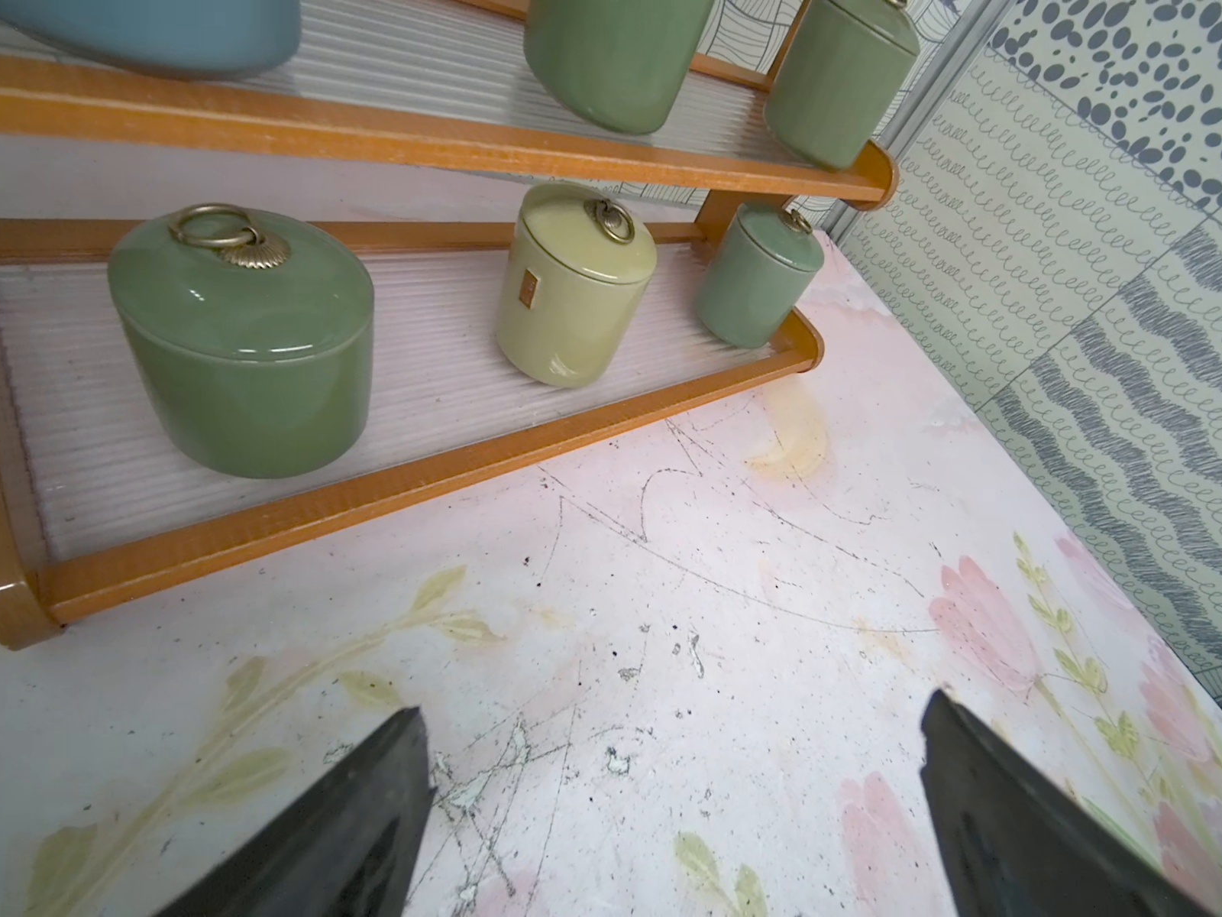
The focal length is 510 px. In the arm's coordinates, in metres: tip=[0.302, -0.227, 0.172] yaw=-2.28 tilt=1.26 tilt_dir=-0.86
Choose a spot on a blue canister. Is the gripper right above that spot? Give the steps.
Blue canister: pixel (218, 40)
Spot straight below the gripper: (511, 859)
Offset right in the image ≈ -0.138 m
Offset up in the image ≈ 0.132 m
Image right, in the arm's axes = (cos(yaw), sin(yaw)) = (cos(-2.28), sin(-2.28)) = (-0.651, -0.759)
Image up, in the arm's axes = (-sin(yaw), cos(yaw)) = (0.759, -0.651)
Move = offset right × image right + offset up × image up = -0.138 × (-0.651, -0.759) + 0.132 × (0.759, -0.651) = (0.190, 0.019) m
Target = tip + move = (0.302, -0.227) + (0.190, 0.019) = (0.492, -0.208) m
Length of the move = √(0.190² + 0.019²) = 0.191 m
Lined up (within 0.02 m)? 0.191 ≥ 0.02, so no
